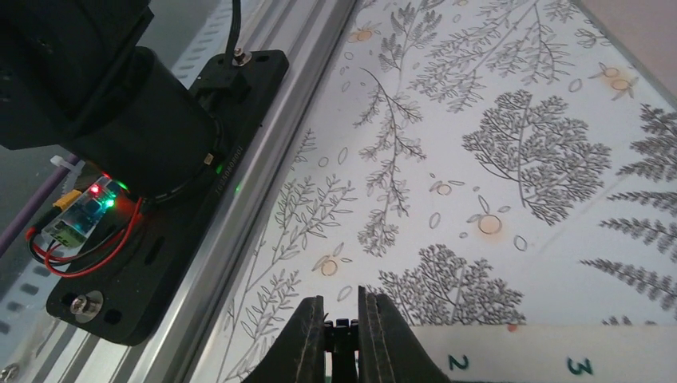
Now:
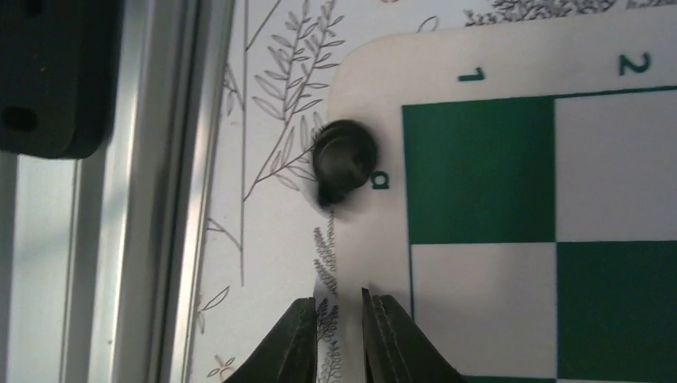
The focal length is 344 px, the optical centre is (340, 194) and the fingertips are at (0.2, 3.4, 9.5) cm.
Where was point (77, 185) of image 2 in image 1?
[121, 363]
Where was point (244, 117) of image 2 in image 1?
[232, 333]
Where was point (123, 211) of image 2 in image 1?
out of view
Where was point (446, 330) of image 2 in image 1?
out of view
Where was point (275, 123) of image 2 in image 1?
[249, 339]
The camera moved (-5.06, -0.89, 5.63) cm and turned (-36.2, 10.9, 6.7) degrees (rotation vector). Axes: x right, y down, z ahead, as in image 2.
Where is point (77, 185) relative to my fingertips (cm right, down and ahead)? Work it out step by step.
In image 1: (121, 363)
Lens distortion: small, but the parallax is too slight for a reliable depth
Estimated depth ≈ 10.5 cm
Right of the camera = (x − centre x) × depth ÷ focal length = (77 − 340) × 10.5 ÷ 344 = -8.0 cm
Down from the camera = (y − centre y) × depth ÷ focal length = (185 − 194) × 10.5 ÷ 344 = -0.3 cm
Offset = (right, down, depth) − fingertips = (-8.0, -0.3, 10.5) − (0.2, 3.4, 9.5) = (-8.2, -3.7, 1.0) cm
Would the fingertips close on that exact spot? no
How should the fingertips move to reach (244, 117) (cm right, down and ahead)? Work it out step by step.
In image 1: (232, 333)
Lens distortion: small
With the camera's turn undone = (232, 333) rotated by (36.2, -10.9, -6.7) degrees = (166, 125)
Disparity in x = 166 − 244 = -78 px
Pixels from centre = 166 − 340 = -174 px
Depth = (focal length × move right − pixels from centre × move ahead) ÷ disparity = (344 × (-5.06) − (-174) × 5.63) ÷ (-78) = (-1740.64 − (-979.62)) ÷ (-78) = -761.02 ÷ (-78) = 9.8 cm
Right of the camera = (x − centre x) × depth ÷ focal length = (244 − 340) × 9.8 ÷ 344 = -2.7 cm
Down from the camera = (y − centre y) × depth ÷ focal length = (117 − 194) × 9.8 ÷ 344 = -2.2 cm
Offset = (right, down, depth) − fingertips = (-2.7, -2.2, 9.8) − (0.2, 3.4, 9.5) = (-2.9, -5.6, 0.3) cm
Would the fingertips close on that exact spot? no
